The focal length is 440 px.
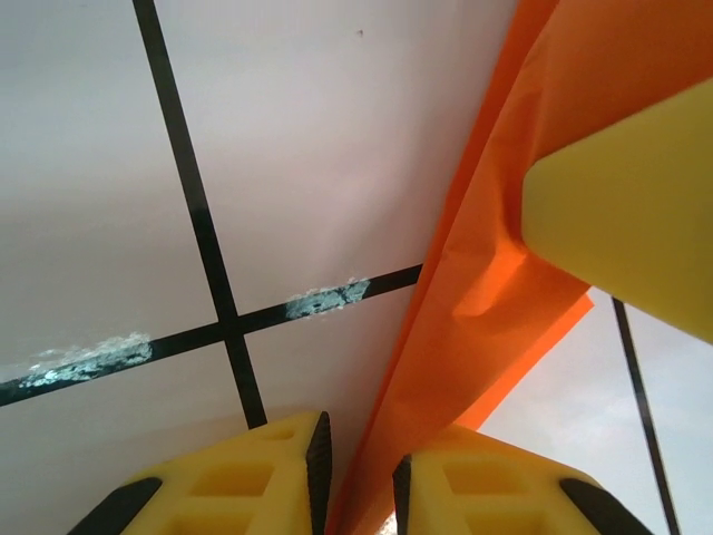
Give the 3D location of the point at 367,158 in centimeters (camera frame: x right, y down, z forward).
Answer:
(0.3, -2.5, 10.1)

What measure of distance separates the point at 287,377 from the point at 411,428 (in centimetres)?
2.8

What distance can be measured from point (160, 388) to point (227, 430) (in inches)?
0.62

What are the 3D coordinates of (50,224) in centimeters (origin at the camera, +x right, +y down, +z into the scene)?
(-5.7, -0.8, 8.1)

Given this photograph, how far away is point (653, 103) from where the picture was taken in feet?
0.22

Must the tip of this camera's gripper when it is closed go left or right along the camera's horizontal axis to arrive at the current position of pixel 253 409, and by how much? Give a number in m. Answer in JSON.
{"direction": "left", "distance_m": 0.022}

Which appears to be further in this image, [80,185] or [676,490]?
[676,490]

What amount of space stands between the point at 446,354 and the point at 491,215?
0.03 meters

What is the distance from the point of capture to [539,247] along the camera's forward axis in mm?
75

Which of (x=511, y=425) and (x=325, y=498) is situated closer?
(x=325, y=498)

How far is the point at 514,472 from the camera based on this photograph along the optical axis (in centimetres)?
6.6

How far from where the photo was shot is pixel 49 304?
8.1cm

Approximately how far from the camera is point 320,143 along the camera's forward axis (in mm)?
97

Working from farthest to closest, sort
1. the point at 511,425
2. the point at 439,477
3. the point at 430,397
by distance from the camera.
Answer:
1. the point at 511,425
2. the point at 430,397
3. the point at 439,477

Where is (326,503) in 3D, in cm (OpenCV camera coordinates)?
(-0.6, 4.7, 8.9)

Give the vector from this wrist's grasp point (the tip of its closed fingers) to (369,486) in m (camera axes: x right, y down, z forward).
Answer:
(0.002, 0.009, -0.006)

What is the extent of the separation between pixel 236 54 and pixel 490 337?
7.8 cm

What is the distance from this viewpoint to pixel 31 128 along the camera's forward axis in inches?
3.19

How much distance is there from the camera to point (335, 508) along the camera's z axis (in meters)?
0.10

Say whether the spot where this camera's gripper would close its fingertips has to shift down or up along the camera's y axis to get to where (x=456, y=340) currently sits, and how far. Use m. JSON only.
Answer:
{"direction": "up", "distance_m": 0.020}

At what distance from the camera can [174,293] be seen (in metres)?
0.09

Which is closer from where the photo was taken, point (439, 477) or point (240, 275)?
point (439, 477)

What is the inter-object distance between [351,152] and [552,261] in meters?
0.05

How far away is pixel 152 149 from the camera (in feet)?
0.29

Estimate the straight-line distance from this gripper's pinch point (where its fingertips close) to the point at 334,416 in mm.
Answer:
6

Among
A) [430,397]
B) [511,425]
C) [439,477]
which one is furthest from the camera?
[511,425]

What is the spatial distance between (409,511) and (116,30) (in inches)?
4.09
